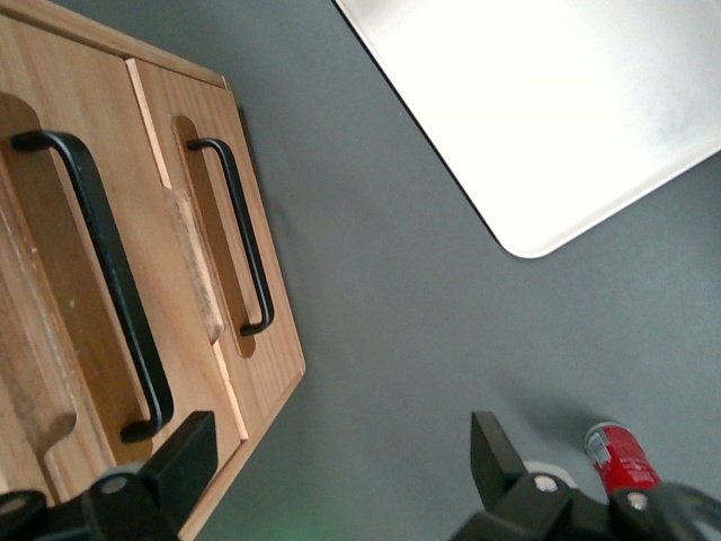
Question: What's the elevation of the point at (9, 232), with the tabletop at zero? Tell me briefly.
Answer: Its height is 29.4 cm.

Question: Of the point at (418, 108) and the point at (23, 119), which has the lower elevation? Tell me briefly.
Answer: It's the point at (418, 108).

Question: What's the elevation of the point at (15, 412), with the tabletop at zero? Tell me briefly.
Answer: It's 32.2 cm up.

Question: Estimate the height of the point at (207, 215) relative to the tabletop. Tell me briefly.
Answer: It's 13.3 cm up.

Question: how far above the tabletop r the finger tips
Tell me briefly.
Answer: The tips are 32.9 cm up.

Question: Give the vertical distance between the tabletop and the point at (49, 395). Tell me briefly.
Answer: It's 30.6 cm up.

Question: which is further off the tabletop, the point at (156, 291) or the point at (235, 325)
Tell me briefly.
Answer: The point at (156, 291) is higher.

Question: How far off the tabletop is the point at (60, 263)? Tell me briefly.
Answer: Its height is 27.9 cm.

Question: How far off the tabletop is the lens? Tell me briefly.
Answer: It's 46.2 cm up.

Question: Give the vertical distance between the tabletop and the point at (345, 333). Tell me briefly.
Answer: Its height is 0.0 cm.

